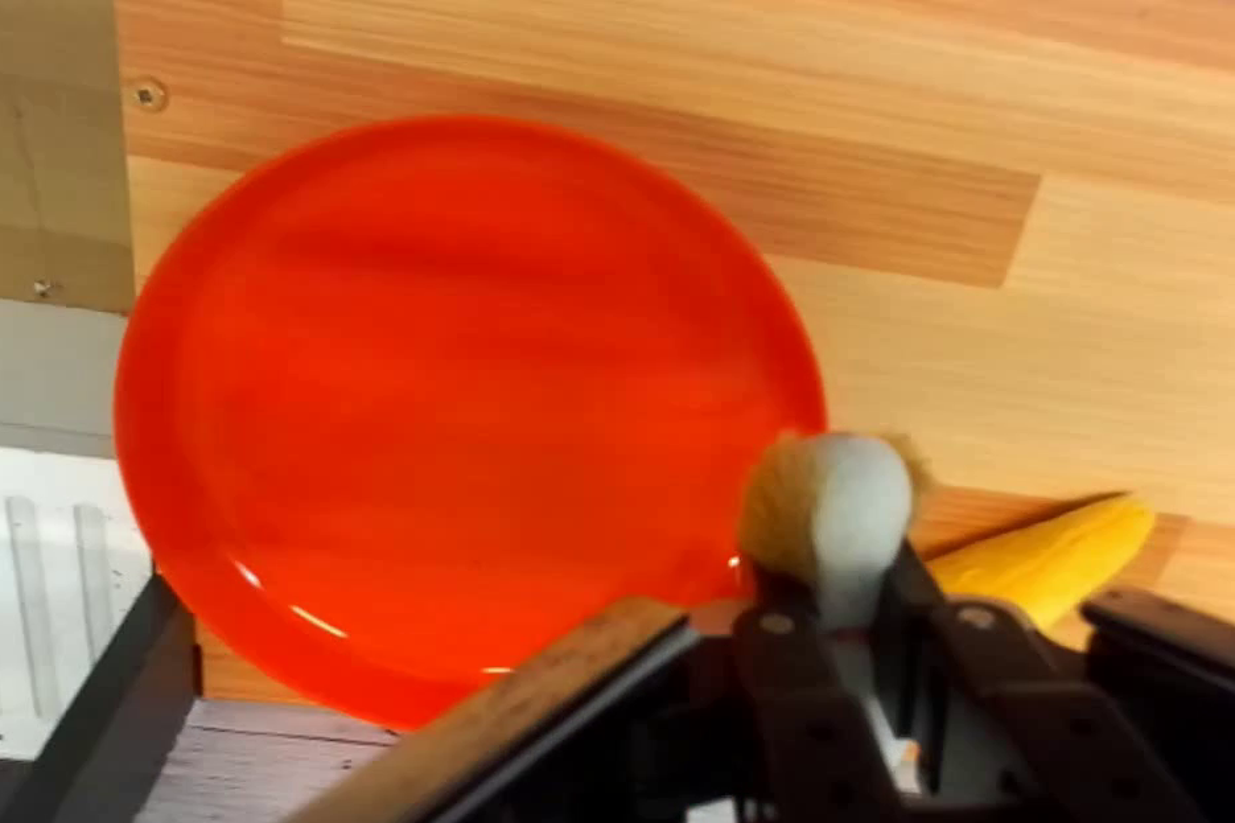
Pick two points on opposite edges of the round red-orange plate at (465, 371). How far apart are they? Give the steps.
Real span ~ 18.0 cm
Edges: (144, 530), (762, 262)
Span in pixels = sqrt((762 - 144)**2 + (530 - 262)**2) = 674 px
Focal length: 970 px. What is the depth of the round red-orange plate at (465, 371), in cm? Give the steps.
Depth = focal length * real span / span in pixels = 970 * 18.0 / 674 = 25.9 cm
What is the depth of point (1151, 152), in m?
0.238
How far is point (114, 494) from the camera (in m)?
0.290
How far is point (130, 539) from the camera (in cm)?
29.6
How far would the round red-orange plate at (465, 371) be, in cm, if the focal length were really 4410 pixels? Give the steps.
Depth = focal length * real span / span in pixels = 4410 * 18.0 / 674 = 117.8 cm
